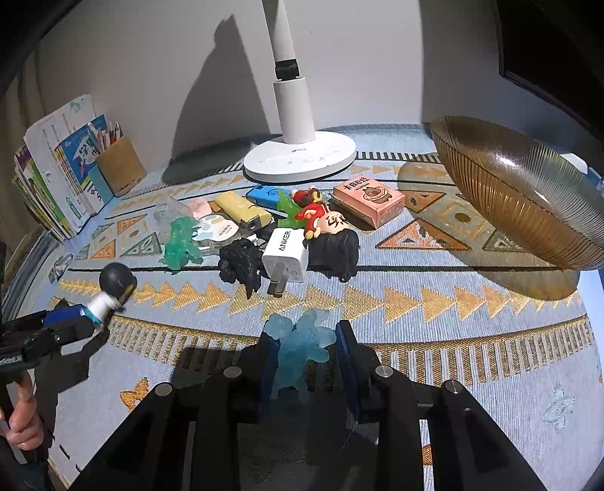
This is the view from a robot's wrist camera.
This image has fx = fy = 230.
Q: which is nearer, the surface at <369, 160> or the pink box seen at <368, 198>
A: Closer: the pink box seen at <368, 198>
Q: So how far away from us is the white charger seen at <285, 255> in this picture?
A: Approximately 0.148 meters.
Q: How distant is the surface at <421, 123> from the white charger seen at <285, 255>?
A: Estimated: 0.362 meters.
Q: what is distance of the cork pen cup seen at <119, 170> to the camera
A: The camera is 0.355 meters from the cork pen cup seen at <119, 170>.
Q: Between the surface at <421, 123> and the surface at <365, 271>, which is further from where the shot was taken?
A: The farther one is the surface at <421, 123>.
